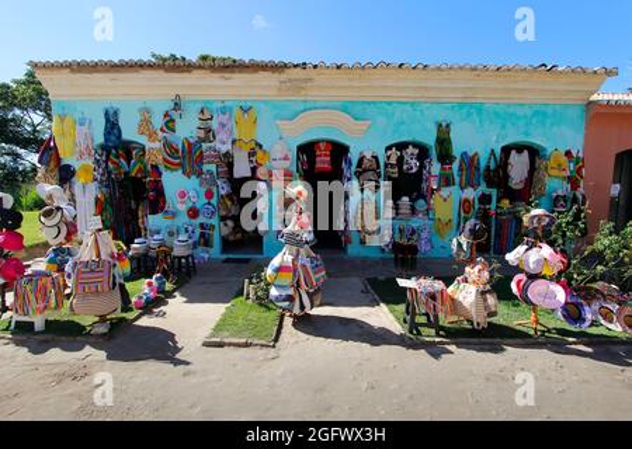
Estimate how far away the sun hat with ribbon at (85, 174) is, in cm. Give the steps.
Endpoints: (84, 162), (84, 183)
True span ≈ 32.8 cm
Apparent span = 183 - 162 = 21 px
Focal length ≈ 380 px
Distance = focal length · true span / apparent span = 380 · 32.8 / 21 = 593.5 cm
